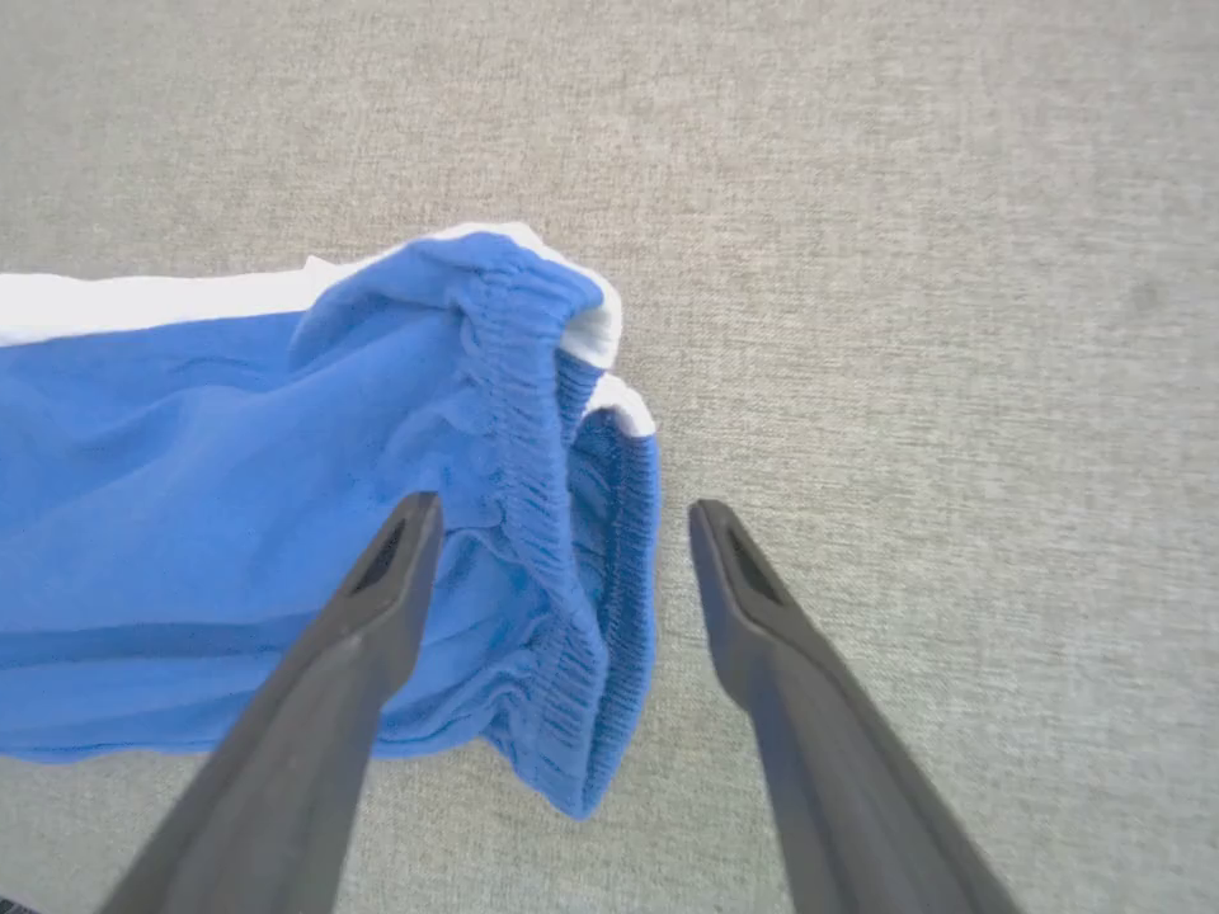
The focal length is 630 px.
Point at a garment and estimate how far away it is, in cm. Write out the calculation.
Position in the image: (97, 465)
Endpoints: (183, 749), (213, 279)
Span in pixels = sqrt((213 - 183)**2 + (749 - 279)**2) = 471 px
Physical span ~ 13.7 cm
Distance = focal length * physical span / span in pixels = 630 * 13.7 / 471 = 18.3 cm
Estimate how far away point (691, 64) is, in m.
0.17
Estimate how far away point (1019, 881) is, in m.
0.12
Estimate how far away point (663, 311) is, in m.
0.16
